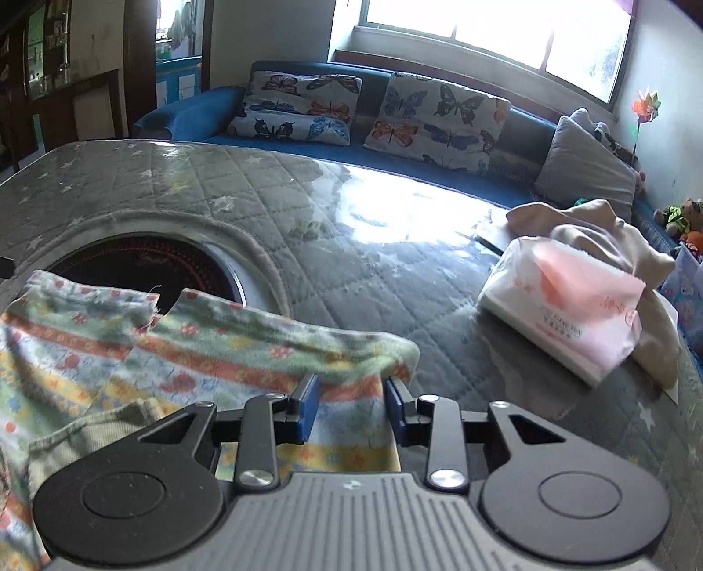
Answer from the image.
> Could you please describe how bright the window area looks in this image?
Very bright and overexposed
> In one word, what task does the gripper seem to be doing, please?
Folding
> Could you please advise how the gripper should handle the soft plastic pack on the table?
Grip it gently by its sides so that the plastic wrapping isn't crushed or torn.
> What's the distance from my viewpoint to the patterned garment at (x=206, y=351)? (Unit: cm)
18.0
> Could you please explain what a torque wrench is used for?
A torque wrench is used to tighten nuts and bolts to a specific torque.
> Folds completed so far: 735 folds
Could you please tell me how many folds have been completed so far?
735 folds
